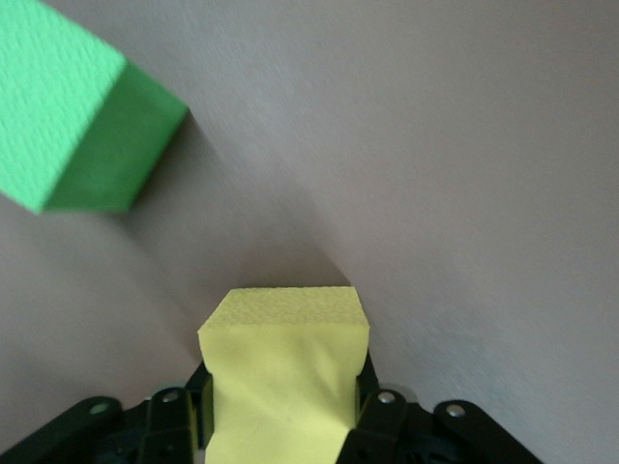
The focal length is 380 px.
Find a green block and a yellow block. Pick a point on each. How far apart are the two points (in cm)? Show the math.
Green block: at (89, 123), depth ≈ 12.2 cm
Yellow block: at (284, 350), depth ≈ 12.6 cm
Offset across the image ≈ 9.9 cm
Depth offset = 12.6 − 12.2 = 0.4 cm
Distance = √(offset across the image² + depth offset²) = √(9.9² + 0.4²) = 9.9 cm
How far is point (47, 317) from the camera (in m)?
0.190
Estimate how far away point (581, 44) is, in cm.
17.8
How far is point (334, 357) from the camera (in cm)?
12.6
